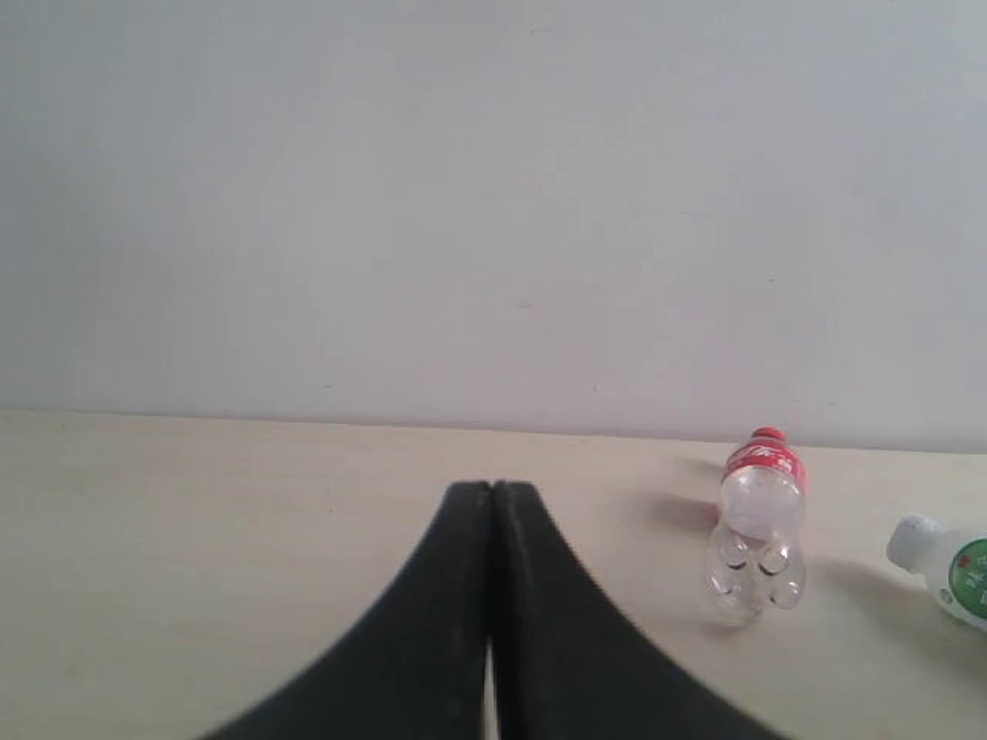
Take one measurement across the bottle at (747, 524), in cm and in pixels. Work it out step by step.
Physical size: about 6.0 cm
Opposite edges: (717, 524), (801, 524)
Size in pixels = 801 - 717 = 84 px
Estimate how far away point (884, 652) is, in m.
0.475
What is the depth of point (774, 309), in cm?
72.2
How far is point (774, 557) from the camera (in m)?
0.482
